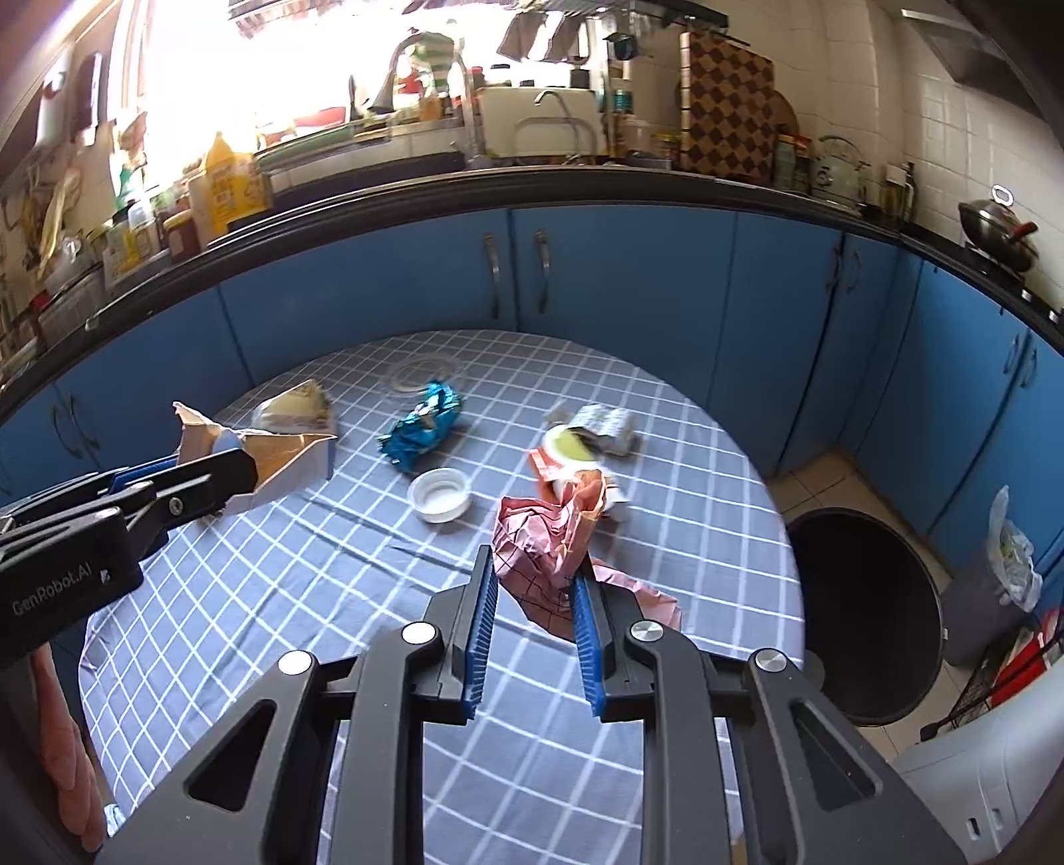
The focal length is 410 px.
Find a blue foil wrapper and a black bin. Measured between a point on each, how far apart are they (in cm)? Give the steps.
Blue foil wrapper: at (430, 422), depth ≈ 30.2 cm
Black bin: at (844, 575), depth ≈ 34.5 cm
Offset across the image ≈ 45.7 cm
Depth offset = 34.5 - 30.2 = 4.3 cm
Distance = √(offset across the image² + depth offset²) = √(45.7² + 4.3²) = 45.9 cm
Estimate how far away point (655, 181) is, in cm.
46.5
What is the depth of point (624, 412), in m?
0.302
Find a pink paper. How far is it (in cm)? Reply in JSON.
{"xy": [540, 539], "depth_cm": 11.5}
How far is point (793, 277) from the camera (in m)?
0.632
